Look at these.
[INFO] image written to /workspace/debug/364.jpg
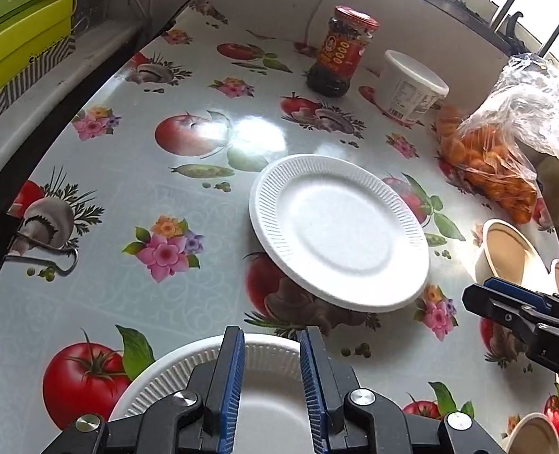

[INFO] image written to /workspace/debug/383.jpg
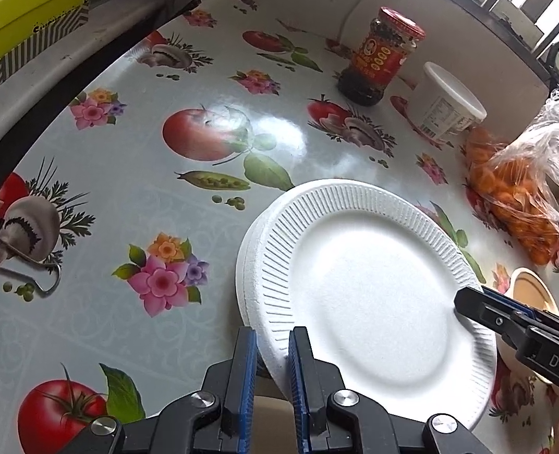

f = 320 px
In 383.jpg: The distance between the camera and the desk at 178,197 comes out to 231 millimetres.
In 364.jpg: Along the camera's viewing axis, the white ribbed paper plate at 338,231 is 285 millimetres out.
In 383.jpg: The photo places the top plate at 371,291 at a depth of 166 millimetres.
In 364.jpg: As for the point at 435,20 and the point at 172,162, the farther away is the point at 435,20.
